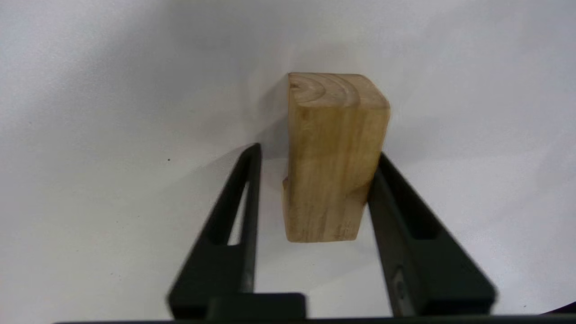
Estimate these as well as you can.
pixel (441,264) camera distance: 66 mm.
the arched block @ (332,157) depth value: 88 mm.
measured depth of pixel (64,201): 135 mm.
